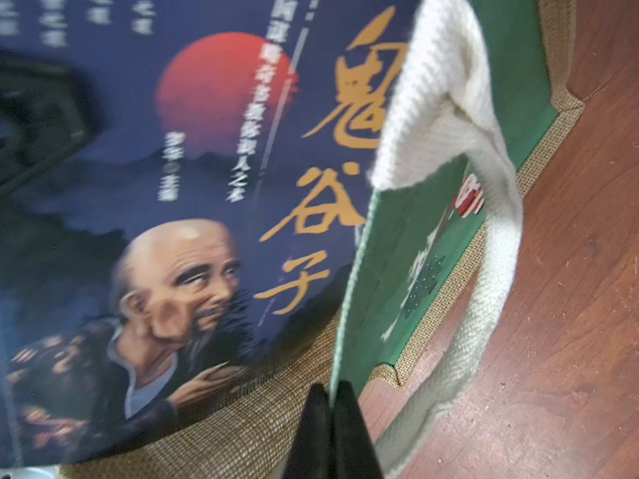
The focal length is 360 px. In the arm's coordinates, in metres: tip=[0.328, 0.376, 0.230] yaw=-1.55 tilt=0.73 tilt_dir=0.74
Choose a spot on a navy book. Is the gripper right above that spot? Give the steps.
Navy book: pixel (155, 272)
Where the gripper would land: (481, 292)
Error right in the picture ≈ -0.078 m
Error up in the picture ≈ 0.030 m
Picture right, in the arm's axes = (cos(yaw), sin(yaw)) = (cos(-1.55), sin(-1.55)) = (0.021, -1.000)
Picture up, in the arm's axes = (-sin(yaw), cos(yaw)) = (1.000, 0.021)
Move = error right * picture right + error up * picture up = -0.078 * (0.021, -1.000) + 0.030 * (1.000, 0.021) = (0.028, 0.079) m
Goal = tip + move = (0.328, 0.376) + (0.028, 0.079) = (0.356, 0.455) m
Distance to move = sqrt(0.028^2 + 0.079^2) = 0.084 m
Lined up (within 0.02 m)? 0.084 >= 0.02, so no
